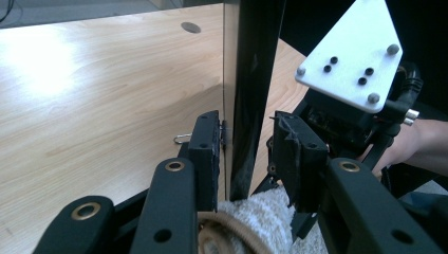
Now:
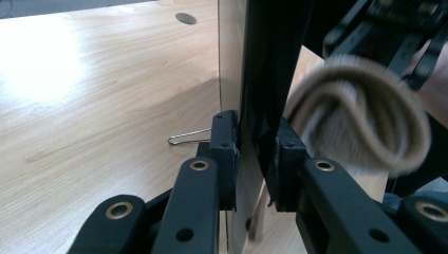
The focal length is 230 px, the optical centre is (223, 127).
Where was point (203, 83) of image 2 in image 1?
[206, 87]
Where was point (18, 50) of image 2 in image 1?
[38, 55]
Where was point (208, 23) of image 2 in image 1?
[212, 32]
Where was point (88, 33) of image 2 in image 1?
[100, 40]
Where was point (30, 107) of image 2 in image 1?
[48, 106]
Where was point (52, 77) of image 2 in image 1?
[68, 80]
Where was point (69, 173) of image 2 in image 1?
[84, 166]
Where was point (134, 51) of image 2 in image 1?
[143, 57]
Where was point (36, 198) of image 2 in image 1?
[55, 188]
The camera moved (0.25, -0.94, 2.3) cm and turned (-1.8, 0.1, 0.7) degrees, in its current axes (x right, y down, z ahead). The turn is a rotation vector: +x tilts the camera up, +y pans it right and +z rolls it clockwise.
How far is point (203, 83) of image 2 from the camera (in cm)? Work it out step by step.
Match in image 1: (206, 87)
Lens distortion: small
With the camera's turn undone = (206, 87) rotated by (1.8, -0.1, -0.7) degrees = (205, 80)
Disparity in y = 80 − 83 = -3 px, too small to triangulate
Estimated depth ≈ 39.6 cm
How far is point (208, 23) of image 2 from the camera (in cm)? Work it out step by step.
Match in image 1: (212, 32)
Lens distortion: small
With the camera's turn undone = (212, 32) rotated by (1.8, -0.1, -0.7) degrees = (210, 24)
Disparity in x = 210 − 208 = 2 px, too small to triangulate
Estimated depth ≈ 53.6 cm
